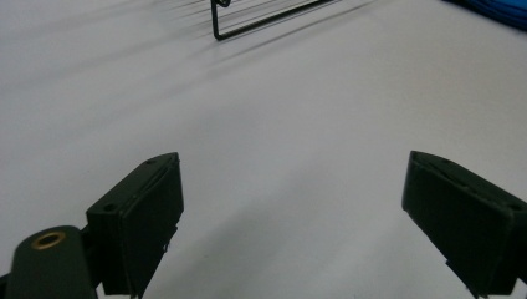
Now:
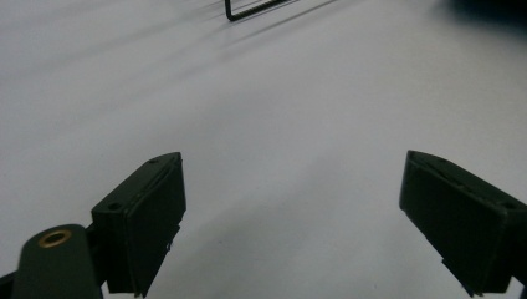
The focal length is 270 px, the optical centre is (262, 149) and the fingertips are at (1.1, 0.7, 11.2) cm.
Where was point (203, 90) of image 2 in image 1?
[190, 105]
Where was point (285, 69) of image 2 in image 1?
[271, 86]
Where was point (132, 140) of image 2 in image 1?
[122, 151]
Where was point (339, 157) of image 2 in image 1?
[326, 165]
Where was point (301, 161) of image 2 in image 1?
[289, 169]
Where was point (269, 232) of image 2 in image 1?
[262, 239]
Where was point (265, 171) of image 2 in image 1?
[255, 179]
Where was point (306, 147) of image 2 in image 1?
[293, 156]
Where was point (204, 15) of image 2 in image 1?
[192, 34]
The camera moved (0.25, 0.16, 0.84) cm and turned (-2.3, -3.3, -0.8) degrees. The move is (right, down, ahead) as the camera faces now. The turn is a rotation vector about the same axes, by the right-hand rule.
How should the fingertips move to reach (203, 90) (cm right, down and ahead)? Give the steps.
Same point in image 1: (190, 105)
Lens distortion: small
Without the rotation = (190, 105) rotated by (2.3, 3.3, 0.8) degrees = (207, 94)
Parallax in x = 207 - 203 = 4 px, too small to triangulate
Estimated depth ~ 17.8 cm
Right of the camera = (x - centre x) * depth / focal length = (203 - 262) * 17.8 / 270 = -3.9 cm
Down from the camera = (y - centre y) * depth / focal length = (90 - 149) * 17.8 / 270 = -3.9 cm
From the fingertips = (right, down, depth) - fingertips = (-3.9, -3.9, 17.8) - (1.1, 0.7, 11.2) = (-5.0, -4.6, 6.6) cm
Between the fingers? no
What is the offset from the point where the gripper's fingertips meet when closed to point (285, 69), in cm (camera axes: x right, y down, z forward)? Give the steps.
Same point in image 1: (271, 86)
Lens distortion: small
Without the rotation = (271, 86) rotated by (2.3, 3.3, 0.8) degrees = (288, 74)
Parallax in y = 74 - 69 = 5 px, too small to triangulate
Estimated depth ~ 19.3 cm
Right of the camera = (x - centre x) * depth / focal length = (285 - 262) * 19.3 / 270 = 1.6 cm
Down from the camera = (y - centre y) * depth / focal length = (69 - 149) * 19.3 / 270 = -5.7 cm
From the fingertips = (right, down, depth) - fingertips = (1.6, -5.7, 19.3) - (1.1, 0.7, 11.2) = (0.5, -6.4, 8.1) cm
Between the fingers? no
